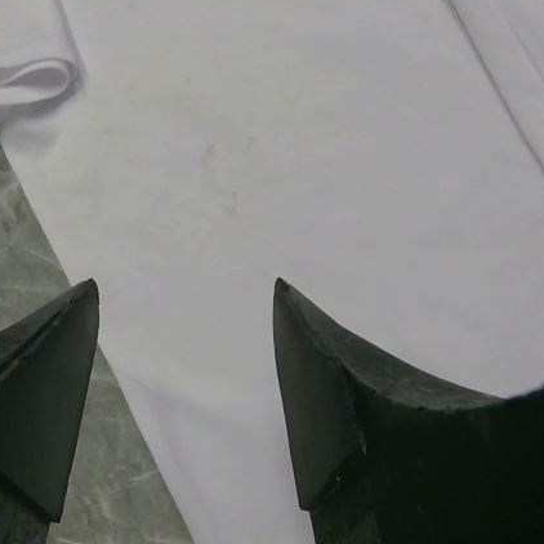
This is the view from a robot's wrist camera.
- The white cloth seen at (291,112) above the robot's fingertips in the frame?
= yes
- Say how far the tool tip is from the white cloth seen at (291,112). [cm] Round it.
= 20
